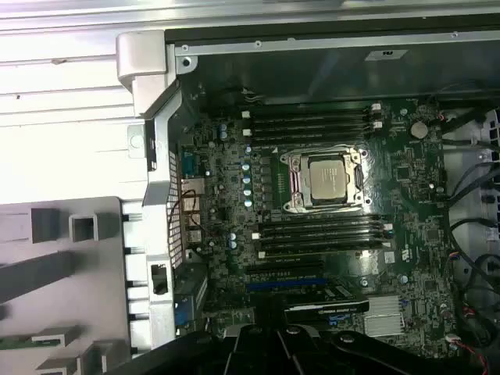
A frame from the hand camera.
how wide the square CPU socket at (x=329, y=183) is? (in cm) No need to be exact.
around 4cm

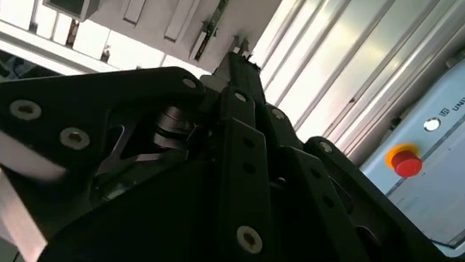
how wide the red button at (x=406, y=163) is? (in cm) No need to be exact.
around 3cm

